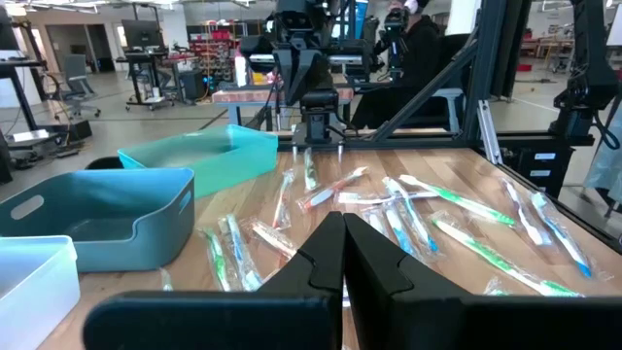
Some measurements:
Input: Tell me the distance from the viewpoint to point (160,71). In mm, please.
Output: Approximately 4894 mm.
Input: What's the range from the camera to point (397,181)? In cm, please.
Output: It's roughly 57.5 cm from the lens.
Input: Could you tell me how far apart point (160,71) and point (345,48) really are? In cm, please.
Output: That's roughly 529.0 cm.
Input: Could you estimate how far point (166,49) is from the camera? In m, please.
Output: 4.685 m from the camera.
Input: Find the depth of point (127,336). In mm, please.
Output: Depth: 36 mm.
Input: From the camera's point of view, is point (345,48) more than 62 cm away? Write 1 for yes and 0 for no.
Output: 0
